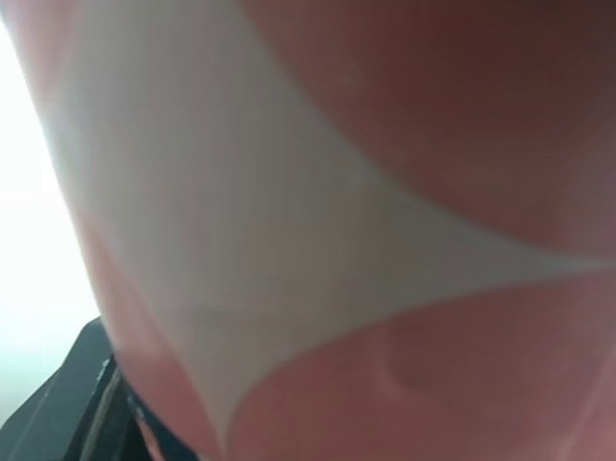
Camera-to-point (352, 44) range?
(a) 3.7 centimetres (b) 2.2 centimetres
(a) 3.7 centimetres
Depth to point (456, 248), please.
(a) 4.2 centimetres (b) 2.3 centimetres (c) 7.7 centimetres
(a) 4.2 centimetres
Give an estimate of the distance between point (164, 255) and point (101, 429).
2.7 centimetres
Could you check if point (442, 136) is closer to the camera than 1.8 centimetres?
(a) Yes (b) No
(b) No
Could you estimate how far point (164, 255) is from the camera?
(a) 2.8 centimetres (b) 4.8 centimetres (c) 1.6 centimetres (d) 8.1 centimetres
(b) 4.8 centimetres
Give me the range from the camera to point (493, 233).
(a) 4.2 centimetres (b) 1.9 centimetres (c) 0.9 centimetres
(a) 4.2 centimetres
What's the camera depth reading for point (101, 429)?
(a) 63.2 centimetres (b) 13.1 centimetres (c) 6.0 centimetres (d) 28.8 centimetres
(c) 6.0 centimetres
